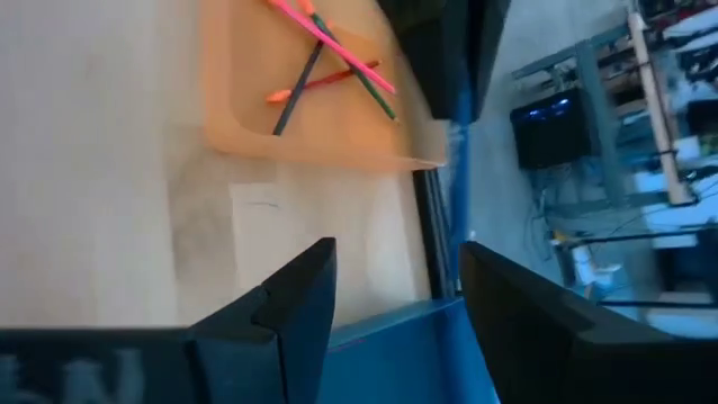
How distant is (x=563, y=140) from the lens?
256.4 centimetres

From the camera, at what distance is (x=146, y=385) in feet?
0.12

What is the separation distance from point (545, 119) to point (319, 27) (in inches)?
105.26

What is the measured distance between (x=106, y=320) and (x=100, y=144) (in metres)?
0.12

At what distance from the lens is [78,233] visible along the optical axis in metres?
0.23

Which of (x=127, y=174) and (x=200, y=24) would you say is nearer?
(x=127, y=174)

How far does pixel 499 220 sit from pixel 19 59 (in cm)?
242.0

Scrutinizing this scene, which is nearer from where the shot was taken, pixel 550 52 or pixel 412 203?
pixel 412 203

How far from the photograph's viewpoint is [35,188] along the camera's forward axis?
21.9 cm

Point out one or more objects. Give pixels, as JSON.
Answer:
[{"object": "orange bin", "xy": [325, 142]}]

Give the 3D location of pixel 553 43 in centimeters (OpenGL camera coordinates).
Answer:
(192.3, 157.3, -361.3)

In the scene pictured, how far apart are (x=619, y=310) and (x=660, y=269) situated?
865 mm

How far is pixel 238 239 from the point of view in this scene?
0.30 m

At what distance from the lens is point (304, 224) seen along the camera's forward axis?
345mm

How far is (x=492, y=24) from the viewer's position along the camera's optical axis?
13.6 cm

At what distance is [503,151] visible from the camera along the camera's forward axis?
8.450 feet

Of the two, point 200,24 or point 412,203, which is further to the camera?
point 412,203

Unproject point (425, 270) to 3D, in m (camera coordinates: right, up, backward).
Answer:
(0.082, -0.085, -0.453)
